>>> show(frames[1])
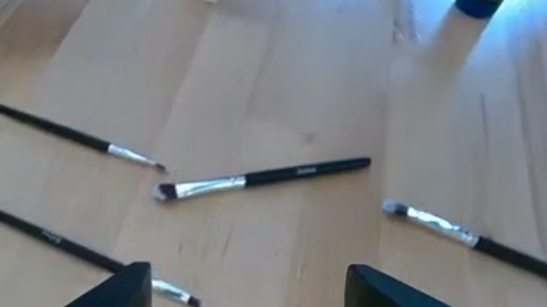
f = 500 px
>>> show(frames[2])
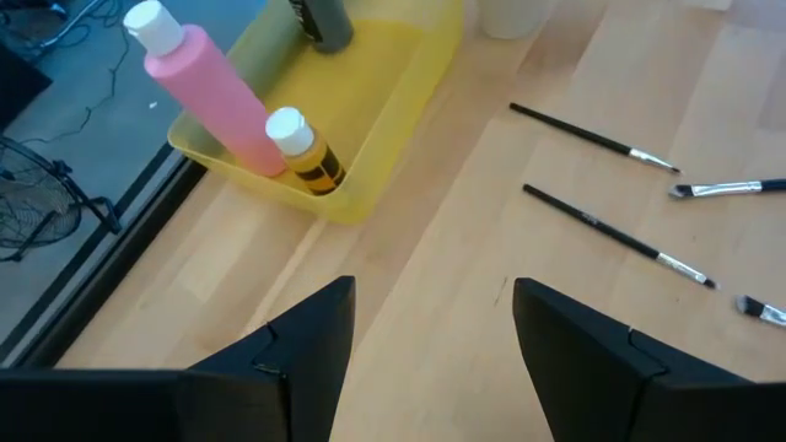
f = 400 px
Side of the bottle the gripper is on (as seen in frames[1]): left
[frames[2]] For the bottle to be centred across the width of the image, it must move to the right.
